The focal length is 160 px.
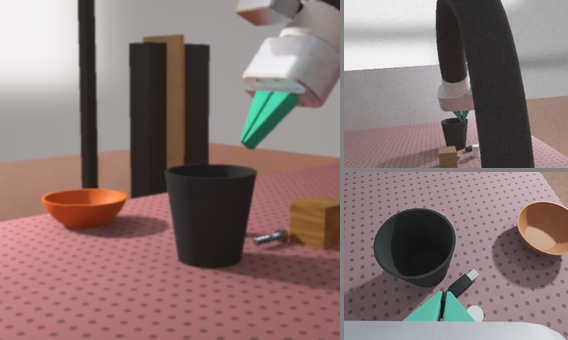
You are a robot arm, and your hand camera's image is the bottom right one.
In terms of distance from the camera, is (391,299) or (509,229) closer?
(391,299)

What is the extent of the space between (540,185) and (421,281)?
321mm

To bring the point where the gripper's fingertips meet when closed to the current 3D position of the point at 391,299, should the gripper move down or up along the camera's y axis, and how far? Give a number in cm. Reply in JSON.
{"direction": "down", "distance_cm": 2.9}

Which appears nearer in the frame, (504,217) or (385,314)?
(385,314)

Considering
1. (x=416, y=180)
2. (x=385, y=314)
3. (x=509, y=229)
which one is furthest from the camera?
(x=416, y=180)

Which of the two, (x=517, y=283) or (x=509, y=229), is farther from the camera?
(x=509, y=229)

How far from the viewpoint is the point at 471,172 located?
0.35 meters

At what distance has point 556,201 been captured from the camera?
31.5 cm

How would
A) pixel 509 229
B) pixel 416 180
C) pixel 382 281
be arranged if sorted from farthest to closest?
1. pixel 416 180
2. pixel 509 229
3. pixel 382 281

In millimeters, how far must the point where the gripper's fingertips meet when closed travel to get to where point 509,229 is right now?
207

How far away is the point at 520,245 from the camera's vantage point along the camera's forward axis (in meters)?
0.27

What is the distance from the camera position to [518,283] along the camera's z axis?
24.3 cm

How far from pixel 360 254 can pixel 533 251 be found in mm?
289

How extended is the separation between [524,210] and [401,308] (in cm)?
25.0

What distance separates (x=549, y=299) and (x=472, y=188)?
0.25 meters

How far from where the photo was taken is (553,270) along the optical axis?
253mm

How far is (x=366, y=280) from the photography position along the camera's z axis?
0.24 metres

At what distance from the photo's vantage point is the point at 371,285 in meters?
0.24

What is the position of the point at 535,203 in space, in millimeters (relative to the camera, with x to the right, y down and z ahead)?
(135, -90, 269)

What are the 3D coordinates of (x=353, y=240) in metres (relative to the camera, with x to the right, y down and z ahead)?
(-0.178, -0.026, 0.275)

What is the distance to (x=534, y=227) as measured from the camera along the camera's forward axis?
0.28 m

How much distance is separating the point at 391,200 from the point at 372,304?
199 mm

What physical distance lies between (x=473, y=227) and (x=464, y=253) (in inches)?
2.19

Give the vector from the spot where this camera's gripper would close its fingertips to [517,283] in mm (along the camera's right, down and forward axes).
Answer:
(104, 7, 114)

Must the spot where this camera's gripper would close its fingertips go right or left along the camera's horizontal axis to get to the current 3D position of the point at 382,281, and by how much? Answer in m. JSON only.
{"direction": "left", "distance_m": 0.105}

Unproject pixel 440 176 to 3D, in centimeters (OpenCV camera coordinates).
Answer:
(-3.5, -17.3, 34.5)

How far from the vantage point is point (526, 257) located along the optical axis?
26.3cm
